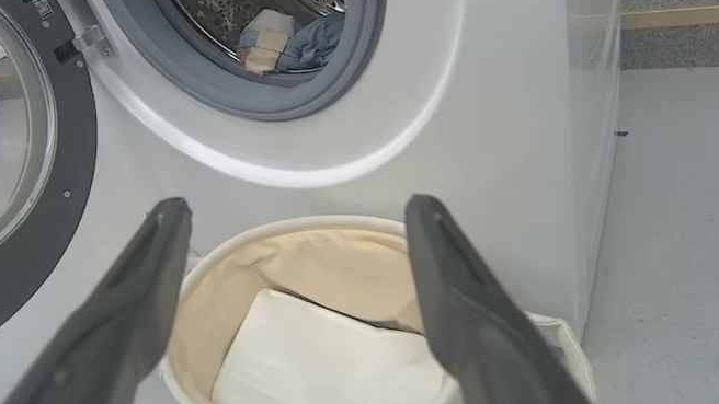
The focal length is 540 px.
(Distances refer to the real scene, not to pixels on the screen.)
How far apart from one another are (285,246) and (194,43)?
0.847 ft

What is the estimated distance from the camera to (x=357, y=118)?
53.1cm

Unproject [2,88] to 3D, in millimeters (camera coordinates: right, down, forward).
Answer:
(-356, -112, 492)

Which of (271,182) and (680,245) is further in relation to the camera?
(680,245)

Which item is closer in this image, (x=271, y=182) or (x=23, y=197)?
(x=23, y=197)

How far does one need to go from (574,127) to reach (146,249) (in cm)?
41.1

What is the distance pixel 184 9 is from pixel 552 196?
454 mm

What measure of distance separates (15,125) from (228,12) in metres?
0.29

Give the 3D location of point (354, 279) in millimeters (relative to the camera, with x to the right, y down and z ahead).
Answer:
(-7, 83, 610)

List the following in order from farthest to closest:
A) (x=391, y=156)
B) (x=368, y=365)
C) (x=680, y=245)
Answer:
1. (x=680, y=245)
2. (x=368, y=365)
3. (x=391, y=156)

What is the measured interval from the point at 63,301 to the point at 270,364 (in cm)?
49.0

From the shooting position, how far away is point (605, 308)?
670mm

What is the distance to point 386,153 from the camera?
0.53 meters

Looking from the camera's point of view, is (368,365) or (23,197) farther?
(368,365)

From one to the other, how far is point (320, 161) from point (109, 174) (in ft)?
1.26

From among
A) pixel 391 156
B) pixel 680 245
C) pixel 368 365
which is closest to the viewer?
pixel 391 156

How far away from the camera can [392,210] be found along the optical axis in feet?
1.87

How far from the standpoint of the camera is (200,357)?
1.817 feet

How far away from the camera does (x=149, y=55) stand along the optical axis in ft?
1.88

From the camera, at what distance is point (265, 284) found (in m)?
0.64

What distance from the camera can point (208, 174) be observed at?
26.07 inches

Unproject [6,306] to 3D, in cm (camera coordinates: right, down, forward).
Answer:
(-36.0, 10.8, 53.0)

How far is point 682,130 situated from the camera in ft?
2.83
